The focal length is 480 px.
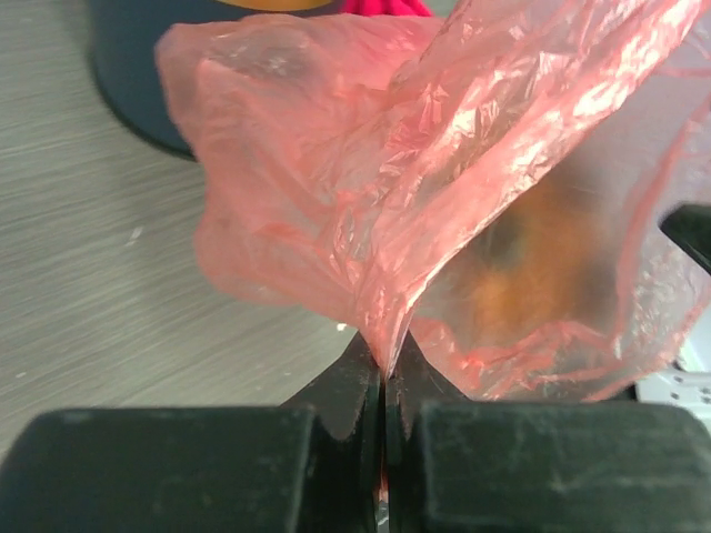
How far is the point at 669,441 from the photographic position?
1.22 inches

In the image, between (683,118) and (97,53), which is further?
(97,53)

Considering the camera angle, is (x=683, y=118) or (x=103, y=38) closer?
(x=683, y=118)

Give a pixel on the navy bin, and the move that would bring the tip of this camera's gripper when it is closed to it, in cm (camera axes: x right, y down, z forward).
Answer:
(132, 67), offset (-20.6, -19.6, 29.1)

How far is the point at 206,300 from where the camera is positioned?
523mm

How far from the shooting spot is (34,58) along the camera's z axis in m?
0.523

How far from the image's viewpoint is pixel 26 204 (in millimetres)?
485

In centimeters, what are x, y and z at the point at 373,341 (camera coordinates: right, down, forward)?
(0.5, 1.8, 11.4)

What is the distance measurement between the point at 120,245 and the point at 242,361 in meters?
0.171

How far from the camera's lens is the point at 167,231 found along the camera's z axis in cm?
52.6

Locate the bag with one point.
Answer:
(453, 167)

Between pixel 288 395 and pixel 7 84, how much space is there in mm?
426

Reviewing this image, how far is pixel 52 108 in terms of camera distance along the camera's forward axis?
516 millimetres

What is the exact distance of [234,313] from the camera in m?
0.529

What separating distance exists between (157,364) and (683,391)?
547mm

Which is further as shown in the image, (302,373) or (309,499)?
(302,373)

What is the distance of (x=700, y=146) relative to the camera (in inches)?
8.74

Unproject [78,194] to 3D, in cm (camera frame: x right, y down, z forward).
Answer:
(-27.9, -7.2, 50.4)

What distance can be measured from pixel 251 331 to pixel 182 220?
0.142m
